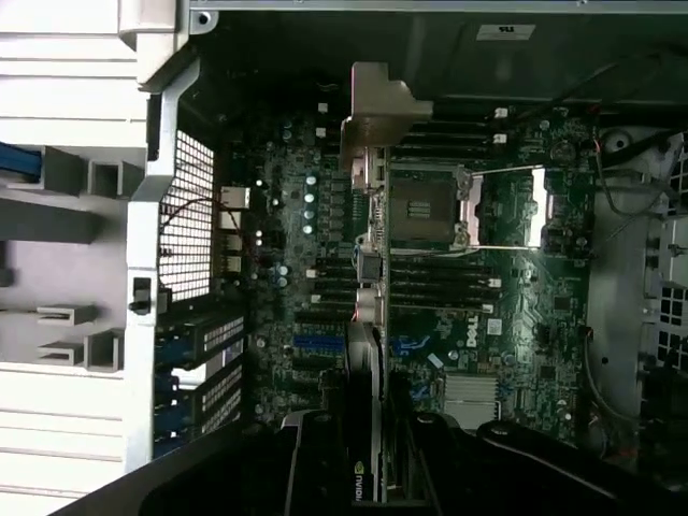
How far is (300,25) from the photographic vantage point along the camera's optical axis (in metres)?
0.232

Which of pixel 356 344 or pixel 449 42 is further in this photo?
pixel 449 42

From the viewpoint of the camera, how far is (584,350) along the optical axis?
335 millimetres

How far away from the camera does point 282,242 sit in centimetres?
36.3

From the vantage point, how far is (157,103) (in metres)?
0.233

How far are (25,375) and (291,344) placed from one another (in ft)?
0.889

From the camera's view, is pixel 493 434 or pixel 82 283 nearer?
pixel 493 434

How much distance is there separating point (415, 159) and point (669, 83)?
18.3cm

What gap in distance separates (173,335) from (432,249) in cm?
21.0

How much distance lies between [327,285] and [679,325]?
0.915 feet

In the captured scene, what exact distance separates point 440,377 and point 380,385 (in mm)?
236

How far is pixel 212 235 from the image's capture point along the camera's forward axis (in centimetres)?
33.0

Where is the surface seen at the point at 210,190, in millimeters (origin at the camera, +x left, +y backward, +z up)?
(102, -325, 56)

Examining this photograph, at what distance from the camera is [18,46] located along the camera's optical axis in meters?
0.402

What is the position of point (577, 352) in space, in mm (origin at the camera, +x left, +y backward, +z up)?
(-193, -346, -73)

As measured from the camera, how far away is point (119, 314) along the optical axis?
15.44 inches

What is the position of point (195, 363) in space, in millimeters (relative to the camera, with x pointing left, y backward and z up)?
(92, -263, -63)

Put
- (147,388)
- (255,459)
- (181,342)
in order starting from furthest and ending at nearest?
(181,342) > (147,388) > (255,459)

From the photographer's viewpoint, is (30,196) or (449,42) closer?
(449,42)

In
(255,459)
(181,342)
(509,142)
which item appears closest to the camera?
(255,459)

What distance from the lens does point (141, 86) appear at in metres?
0.225

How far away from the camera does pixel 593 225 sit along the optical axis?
0.346m

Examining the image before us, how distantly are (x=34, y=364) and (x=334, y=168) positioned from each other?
0.345 m
